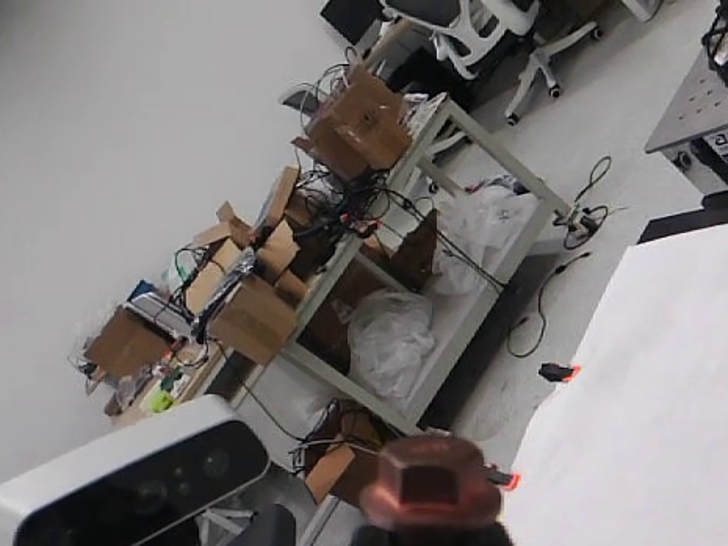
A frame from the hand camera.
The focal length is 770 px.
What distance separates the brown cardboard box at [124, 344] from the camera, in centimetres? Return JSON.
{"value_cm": 340.1}
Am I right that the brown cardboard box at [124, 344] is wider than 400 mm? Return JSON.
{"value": false}
